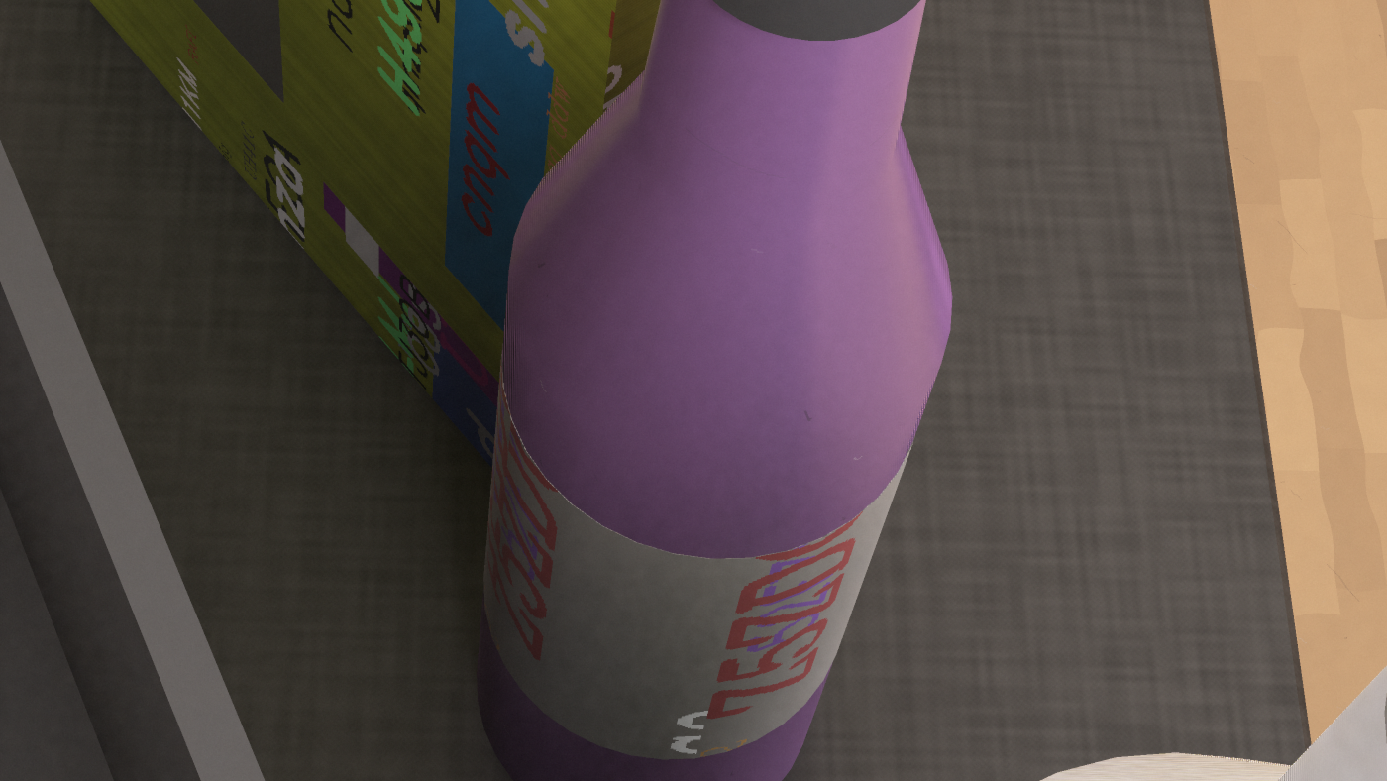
- As seen in the photo, which lies farther from the camera: pixel (495, 38) or pixel (0, 616)? Tell me briefly.
- Out of pixel (495, 38) and pixel (0, 616), the one further from the camera is pixel (0, 616).
- How much distance lies between pixel (0, 616) and pixel (339, 248), point to point? Tell me briefly.
- In the real scene, pixel (0, 616) and pixel (339, 248) are separated by 9.0 cm, point to point.
- Which of these two is further from the camera: pixel (691, 433), pixel (222, 725)? Tell me briefly.
- Checking pixel (691, 433) against pixel (222, 725), the farther from the camera turns out to be pixel (691, 433).
- Let me know the depth of pixel (611, 717). Tell me briefly.
- From the viewpoint of this photo, pixel (611, 717) is 43.2 cm away.
- Camera-to-pixel (17, 562) range? Tell me briefly.
- The estimated depth of pixel (17, 562) from the camera is 48.9 cm.
